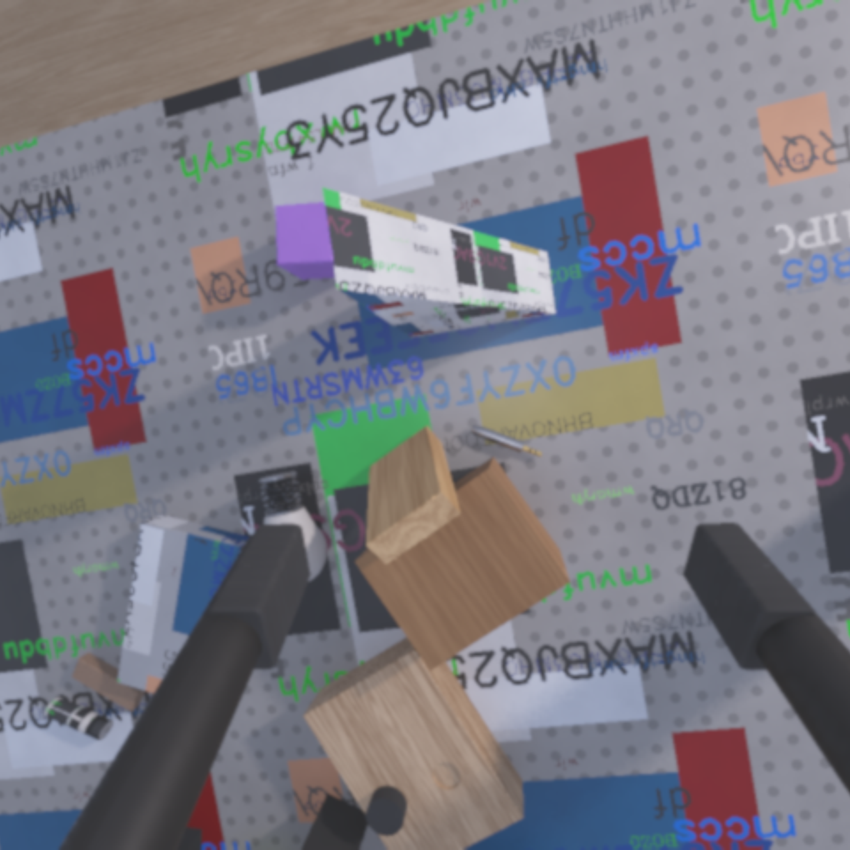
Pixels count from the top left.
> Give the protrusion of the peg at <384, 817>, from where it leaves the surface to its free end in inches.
0.4
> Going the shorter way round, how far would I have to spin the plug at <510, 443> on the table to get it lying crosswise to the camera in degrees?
20
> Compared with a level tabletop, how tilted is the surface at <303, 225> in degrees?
0
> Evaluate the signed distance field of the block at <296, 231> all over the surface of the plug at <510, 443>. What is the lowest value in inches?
5.4
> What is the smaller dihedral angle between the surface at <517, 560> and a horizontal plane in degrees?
0
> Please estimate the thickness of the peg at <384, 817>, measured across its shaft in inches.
1.0
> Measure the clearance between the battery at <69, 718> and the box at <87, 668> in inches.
0.8
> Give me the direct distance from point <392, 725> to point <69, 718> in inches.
10.6
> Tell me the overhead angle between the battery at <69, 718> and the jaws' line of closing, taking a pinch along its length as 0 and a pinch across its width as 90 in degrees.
18
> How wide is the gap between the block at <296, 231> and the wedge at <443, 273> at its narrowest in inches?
1.5
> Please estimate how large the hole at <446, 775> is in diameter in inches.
0.8
